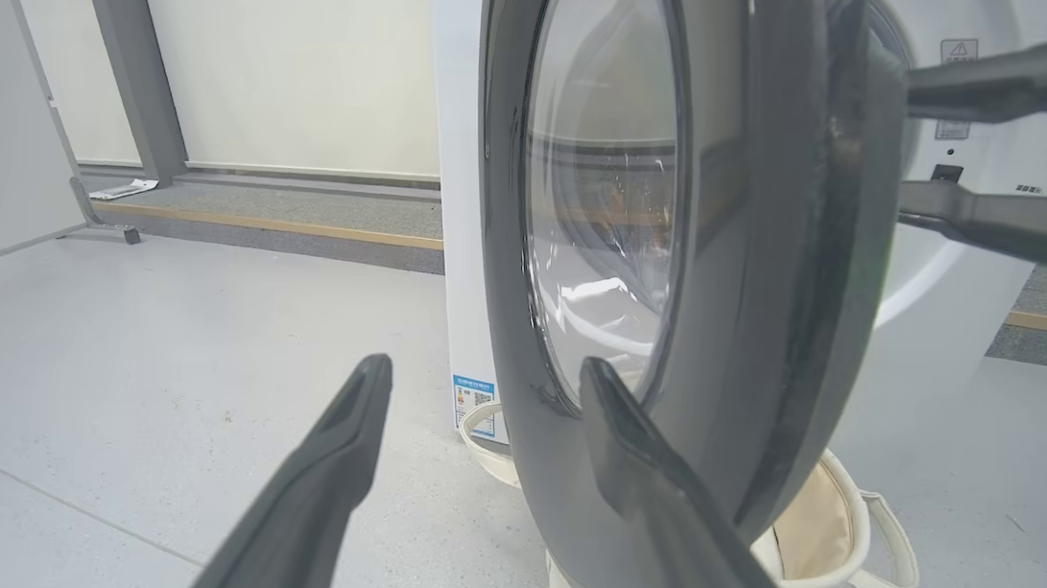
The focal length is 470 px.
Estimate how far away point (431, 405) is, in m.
0.895
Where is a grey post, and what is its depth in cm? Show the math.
Position in the image: (137, 81)
Opposite edges: (118, 88), (165, 75)
Size in pixels = sqrt((165 - 118)^2 + (88 - 75)^2) = 49 px
True size ≈ 18.1 cm
Distance from the camera = focal length * true size / size in pixels = 470 * 18.1 / 49 = 173.6 cm
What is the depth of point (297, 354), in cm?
106.6
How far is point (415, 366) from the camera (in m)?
1.015
